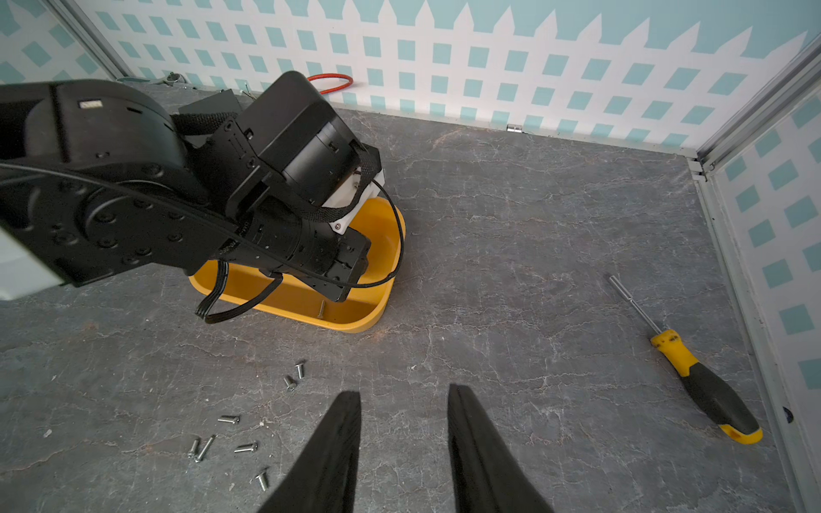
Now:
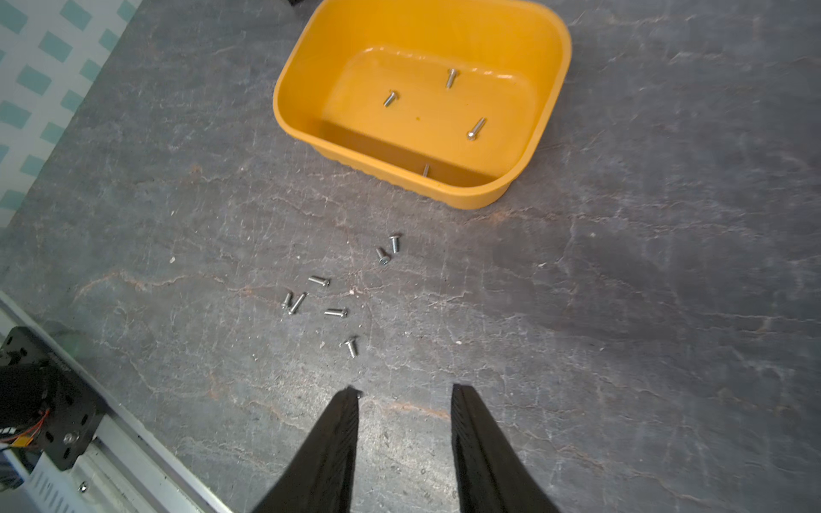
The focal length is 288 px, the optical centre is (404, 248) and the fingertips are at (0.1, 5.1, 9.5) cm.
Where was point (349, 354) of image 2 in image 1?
[260, 488]
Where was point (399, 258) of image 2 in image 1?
[304, 382]
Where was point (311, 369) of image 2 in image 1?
out of view
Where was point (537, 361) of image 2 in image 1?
[418, 447]
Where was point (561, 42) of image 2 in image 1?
[398, 217]
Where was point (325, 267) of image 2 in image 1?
[235, 404]
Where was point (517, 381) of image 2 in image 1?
[406, 470]
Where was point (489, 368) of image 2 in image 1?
[384, 465]
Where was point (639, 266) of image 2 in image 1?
[473, 356]
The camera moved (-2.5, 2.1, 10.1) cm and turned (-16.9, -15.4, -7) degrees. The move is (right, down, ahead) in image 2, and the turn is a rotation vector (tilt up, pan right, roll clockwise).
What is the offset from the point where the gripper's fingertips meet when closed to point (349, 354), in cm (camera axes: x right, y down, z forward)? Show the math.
Same point in image 1: (260, 488)
Lens distortion: small
Without the rotation = (260, 488) rotated by (16.9, 15.4, 7) degrees = (345, 346)
Shift in y = 346 - 354 = -8 px, too small to triangulate
Depth ≈ 27.1 cm
Right of the camera ≈ -5.2 cm
Down from the camera ≈ 9.3 cm
Offset = (right, down, depth) - fingertips = (-5.2, 9.3, 27.1) - (0.1, 5.1, 9.5) = (-5.3, 4.2, 17.6) cm
Between the fingers? no
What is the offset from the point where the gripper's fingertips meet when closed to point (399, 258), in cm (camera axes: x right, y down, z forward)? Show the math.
Same point in image 1: (304, 382)
Lens distortion: small, but non-square pixels can throw off triangulation
Depth ≈ 28.1 cm
Right of the camera = (x - centre x) · depth / focal length = (399 - 404) · 28.1 / 288 = -0.5 cm
Down from the camera = (y - centre y) · depth / focal length = (258 - 248) · 28.1 / 288 = 1.0 cm
Offset = (right, down, depth) - fingertips = (-0.5, 1.0, 28.1) - (0.1, 5.1, 9.5) = (-0.6, -4.1, 18.6) cm
Between the fingers? no
